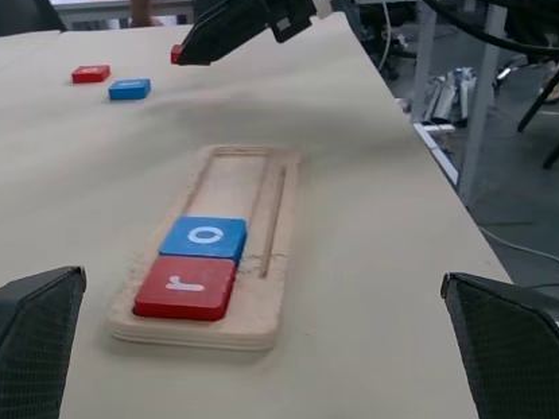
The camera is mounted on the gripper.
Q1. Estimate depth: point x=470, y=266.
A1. Approximately 20.8 centimeters

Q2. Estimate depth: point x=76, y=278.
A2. Approximately 9.4 centimeters

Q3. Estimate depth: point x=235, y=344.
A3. Approximately 16.5 centimeters

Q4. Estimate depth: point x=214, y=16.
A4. Approximately 37.6 centimeters

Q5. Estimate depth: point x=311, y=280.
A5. Approximately 20.1 centimeters

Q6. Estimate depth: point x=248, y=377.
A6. Approximately 15.6 centimeters

